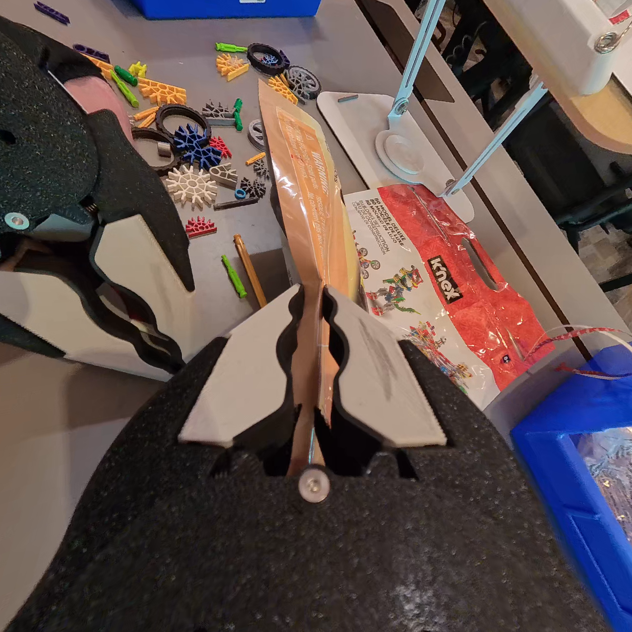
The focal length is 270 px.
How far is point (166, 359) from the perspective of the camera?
152 millimetres

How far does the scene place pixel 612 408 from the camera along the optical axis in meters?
0.210

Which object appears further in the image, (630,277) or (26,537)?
(630,277)

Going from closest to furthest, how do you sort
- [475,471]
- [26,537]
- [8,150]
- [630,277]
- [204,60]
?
[475,471] → [8,150] → [26,537] → [204,60] → [630,277]

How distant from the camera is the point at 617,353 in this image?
1.080 feet

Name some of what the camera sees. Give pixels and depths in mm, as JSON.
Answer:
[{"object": "tan plastic bag", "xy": [301, 177], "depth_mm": 145}, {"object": "blue bin", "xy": [574, 461], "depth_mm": 207}, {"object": "loose green rod", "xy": [233, 276], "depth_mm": 204}, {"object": "packaging", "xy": [444, 273], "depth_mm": 294}]

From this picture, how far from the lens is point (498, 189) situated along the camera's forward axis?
43.3 centimetres

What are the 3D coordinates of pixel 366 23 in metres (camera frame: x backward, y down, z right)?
(-0.456, -0.502, 0.087)

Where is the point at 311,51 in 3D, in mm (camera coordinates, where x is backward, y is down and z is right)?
(-363, -361, -6)

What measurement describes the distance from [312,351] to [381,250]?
0.173 metres

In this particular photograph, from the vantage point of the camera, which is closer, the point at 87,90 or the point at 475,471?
the point at 475,471

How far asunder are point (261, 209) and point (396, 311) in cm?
15.8

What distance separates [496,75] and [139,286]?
2288 millimetres

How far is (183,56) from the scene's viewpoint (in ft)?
0.882

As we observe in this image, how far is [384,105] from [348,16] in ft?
0.695

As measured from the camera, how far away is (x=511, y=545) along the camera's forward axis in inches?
1.73

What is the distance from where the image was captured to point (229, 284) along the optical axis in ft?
0.674

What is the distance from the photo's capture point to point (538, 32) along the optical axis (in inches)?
7.19
